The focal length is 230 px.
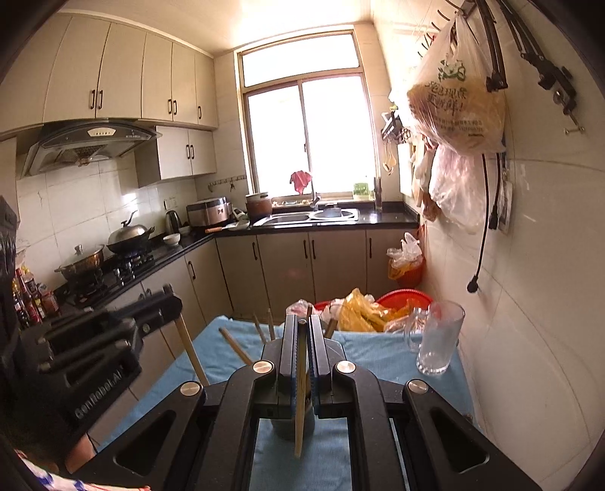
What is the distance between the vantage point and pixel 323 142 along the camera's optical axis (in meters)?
1.824

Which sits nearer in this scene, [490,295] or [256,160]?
[490,295]

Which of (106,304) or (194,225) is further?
(194,225)

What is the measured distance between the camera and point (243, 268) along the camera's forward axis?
1724 mm

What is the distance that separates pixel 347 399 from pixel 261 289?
1.729 metres

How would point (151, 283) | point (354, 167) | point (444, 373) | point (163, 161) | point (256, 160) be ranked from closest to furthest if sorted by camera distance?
point (444, 373)
point (151, 283)
point (163, 161)
point (354, 167)
point (256, 160)

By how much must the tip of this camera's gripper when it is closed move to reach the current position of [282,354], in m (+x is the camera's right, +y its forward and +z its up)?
(-0.007, -0.043, 0.000)

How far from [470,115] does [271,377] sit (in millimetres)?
519

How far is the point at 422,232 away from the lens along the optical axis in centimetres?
117.5

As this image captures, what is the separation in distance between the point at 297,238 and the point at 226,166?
113.0 cm

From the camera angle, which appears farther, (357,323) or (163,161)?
(163,161)

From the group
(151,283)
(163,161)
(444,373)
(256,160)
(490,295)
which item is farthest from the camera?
(256,160)

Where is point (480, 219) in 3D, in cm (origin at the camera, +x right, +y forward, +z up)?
(46.8, 45.6, 10.7)

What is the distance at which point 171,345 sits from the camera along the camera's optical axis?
1.200 meters

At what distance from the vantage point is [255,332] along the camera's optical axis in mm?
626

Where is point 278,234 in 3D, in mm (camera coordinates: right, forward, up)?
(-131, 1542, 178)

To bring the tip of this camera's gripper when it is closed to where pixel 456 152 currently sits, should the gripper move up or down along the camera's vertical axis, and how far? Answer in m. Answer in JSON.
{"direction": "up", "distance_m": 0.285}

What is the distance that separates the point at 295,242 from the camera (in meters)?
1.535

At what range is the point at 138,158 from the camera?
136.5cm

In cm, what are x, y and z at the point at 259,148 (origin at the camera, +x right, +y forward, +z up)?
(-36.4, 198.8, 106.1)

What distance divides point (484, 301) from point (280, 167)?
6.362 feet

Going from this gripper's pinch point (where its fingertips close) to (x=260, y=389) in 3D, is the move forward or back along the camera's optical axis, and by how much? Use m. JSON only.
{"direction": "back", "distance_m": 0.058}

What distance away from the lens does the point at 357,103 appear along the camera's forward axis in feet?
5.283

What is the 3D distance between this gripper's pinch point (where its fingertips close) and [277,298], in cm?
165.5

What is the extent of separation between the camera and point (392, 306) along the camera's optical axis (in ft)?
3.054

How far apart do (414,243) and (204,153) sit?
6.094 ft

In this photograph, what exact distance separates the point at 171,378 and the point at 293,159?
194.5 cm
